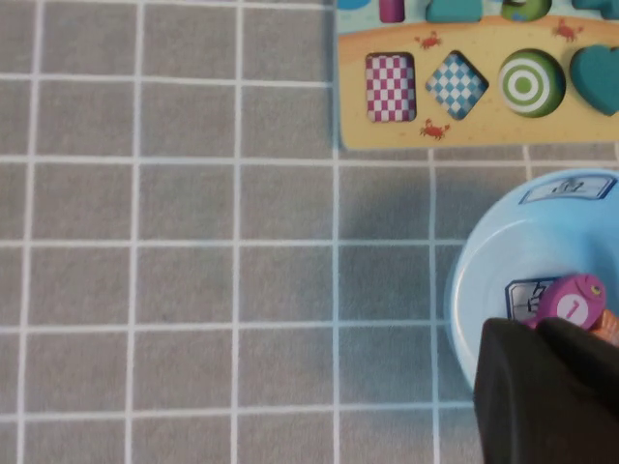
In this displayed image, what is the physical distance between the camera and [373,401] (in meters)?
0.282

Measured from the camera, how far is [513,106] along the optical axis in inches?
11.57

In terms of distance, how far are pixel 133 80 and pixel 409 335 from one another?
0.185m

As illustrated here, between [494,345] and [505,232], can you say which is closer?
[494,345]

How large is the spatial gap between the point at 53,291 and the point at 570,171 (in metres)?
0.237

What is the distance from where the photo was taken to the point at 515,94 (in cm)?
29.5

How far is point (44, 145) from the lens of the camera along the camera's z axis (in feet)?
0.938

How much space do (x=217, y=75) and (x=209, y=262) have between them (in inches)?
3.69

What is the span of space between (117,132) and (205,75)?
0.169 ft

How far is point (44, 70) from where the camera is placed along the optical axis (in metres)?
0.291

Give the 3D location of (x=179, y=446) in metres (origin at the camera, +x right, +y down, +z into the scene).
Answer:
(-0.061, 0.097, 0.274)

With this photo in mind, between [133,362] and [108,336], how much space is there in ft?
0.055

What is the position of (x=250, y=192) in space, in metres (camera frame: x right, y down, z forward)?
(-0.030, -0.022, 0.289)

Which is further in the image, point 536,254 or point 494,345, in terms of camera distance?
point 536,254

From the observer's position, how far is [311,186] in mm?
291

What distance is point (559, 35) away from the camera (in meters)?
0.301

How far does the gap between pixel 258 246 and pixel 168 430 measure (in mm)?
95

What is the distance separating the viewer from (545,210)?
28.3cm

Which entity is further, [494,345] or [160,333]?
[160,333]

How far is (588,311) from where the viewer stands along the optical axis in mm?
275

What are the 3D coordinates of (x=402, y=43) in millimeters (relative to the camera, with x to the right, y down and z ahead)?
(46, -97, 296)
